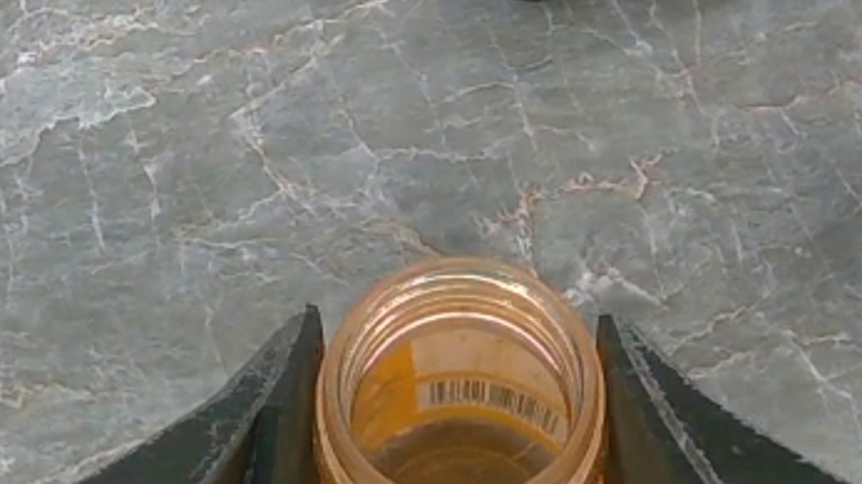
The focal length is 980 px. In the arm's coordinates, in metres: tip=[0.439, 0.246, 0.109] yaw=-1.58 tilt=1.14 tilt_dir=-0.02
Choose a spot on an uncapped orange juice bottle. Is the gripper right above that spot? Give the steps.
Uncapped orange juice bottle: at (463, 467)
Spot straight below the gripper: (467, 343)
Error right in the image ≈ -0.001 m
Error up in the image ≈ -0.019 m
Image right, in the arm's axes = (cos(yaw), sin(yaw)) = (cos(-1.58), sin(-1.58)) = (-0.009, -1.000)
Image up, in the arm's axes = (-sin(yaw), cos(yaw)) = (1.000, -0.009)
Move = error right × image right + error up × image up = -0.001 × (-0.009, -1.000) + (-0.019) × (1.000, -0.009) = (-0.019, 0.001) m
New position = tip + move = (0.439, 0.246) + (-0.019, 0.001) = (0.420, 0.247) m
Distance to move = √((-0.019)² + 0.001²) = 0.019 m
Lined up (within 0.02 m)? 0.019 < 0.02, so yes
